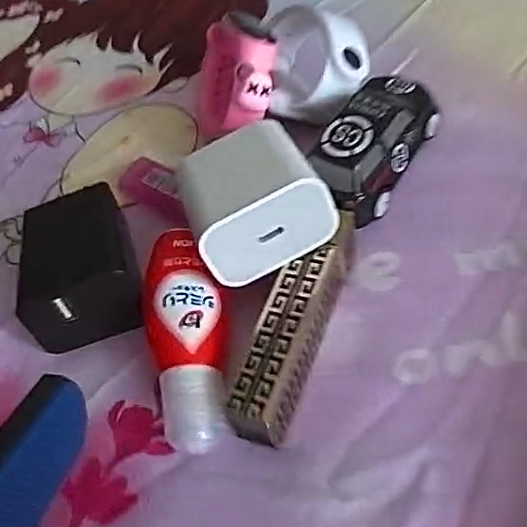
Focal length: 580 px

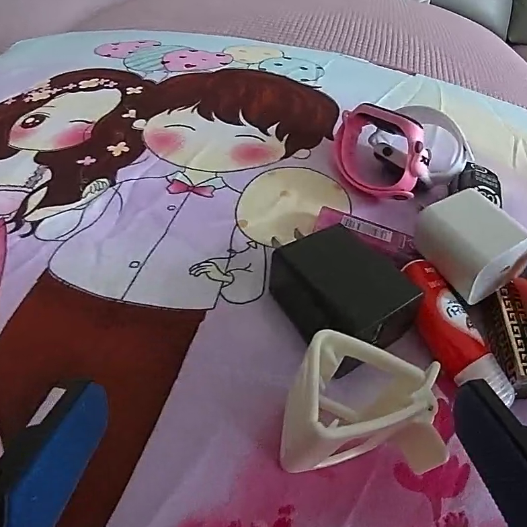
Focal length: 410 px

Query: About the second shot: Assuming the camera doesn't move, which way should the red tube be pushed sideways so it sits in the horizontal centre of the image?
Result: left
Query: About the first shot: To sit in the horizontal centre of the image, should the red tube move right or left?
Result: right
